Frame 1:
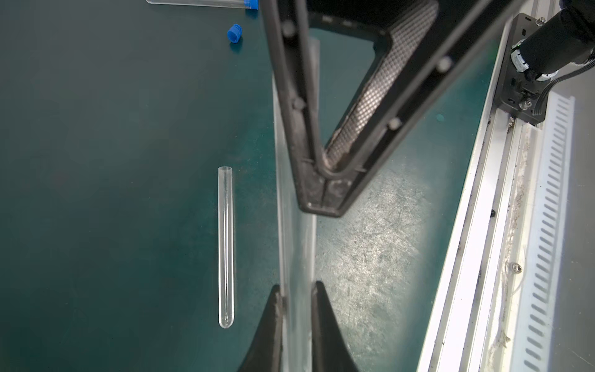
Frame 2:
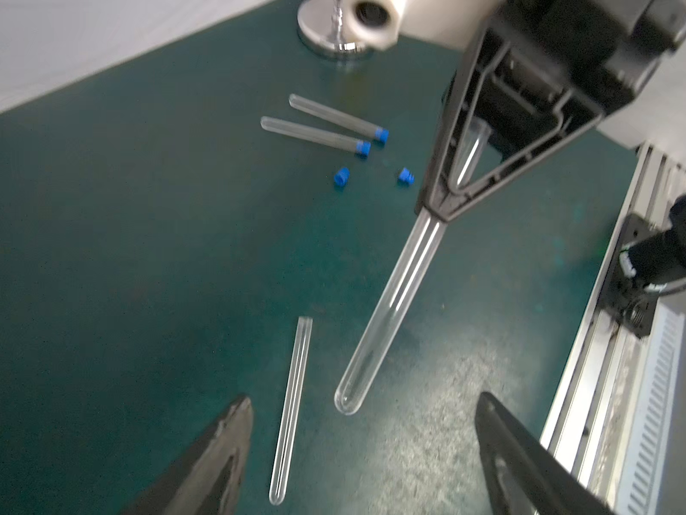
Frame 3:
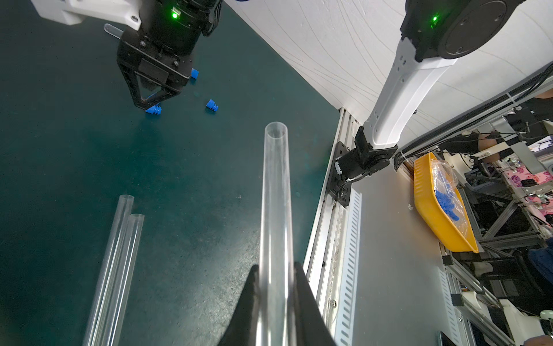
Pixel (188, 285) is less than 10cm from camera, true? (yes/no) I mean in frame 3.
No.
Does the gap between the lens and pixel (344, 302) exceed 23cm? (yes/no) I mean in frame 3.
Yes.
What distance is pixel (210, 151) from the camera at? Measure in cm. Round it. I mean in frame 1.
25cm.
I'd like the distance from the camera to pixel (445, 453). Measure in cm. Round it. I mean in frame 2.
29cm.
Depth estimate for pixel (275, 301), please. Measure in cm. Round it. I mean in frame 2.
33cm.
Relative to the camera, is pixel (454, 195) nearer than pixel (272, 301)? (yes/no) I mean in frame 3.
No.
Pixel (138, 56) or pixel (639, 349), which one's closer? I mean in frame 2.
Pixel (639, 349).
